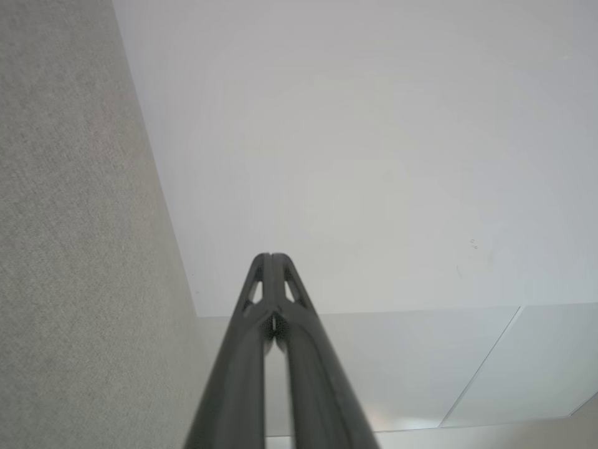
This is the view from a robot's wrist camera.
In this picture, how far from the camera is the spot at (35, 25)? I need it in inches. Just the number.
6.3

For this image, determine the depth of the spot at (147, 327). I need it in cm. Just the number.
28.7

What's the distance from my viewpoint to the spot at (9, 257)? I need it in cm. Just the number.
14.2

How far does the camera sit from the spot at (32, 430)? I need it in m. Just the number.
0.154

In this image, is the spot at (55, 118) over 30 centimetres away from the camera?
No

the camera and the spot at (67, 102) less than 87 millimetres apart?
No

